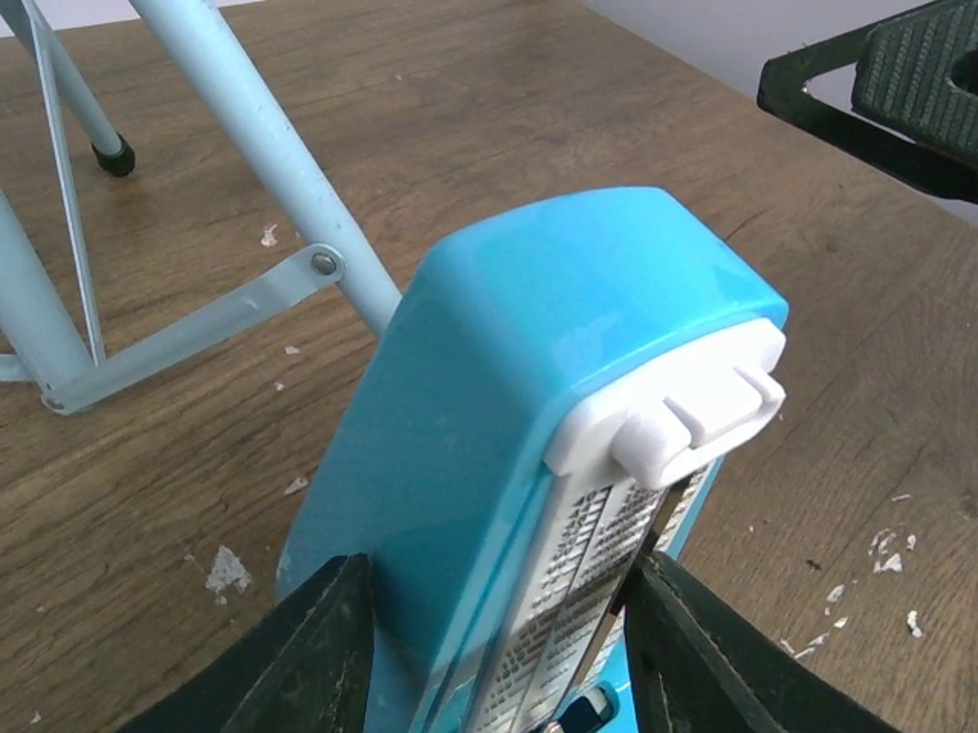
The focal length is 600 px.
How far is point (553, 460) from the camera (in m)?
0.061
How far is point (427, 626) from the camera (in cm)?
8.3
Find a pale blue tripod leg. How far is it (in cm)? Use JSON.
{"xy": [191, 29], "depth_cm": 11.4}
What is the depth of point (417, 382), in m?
0.072
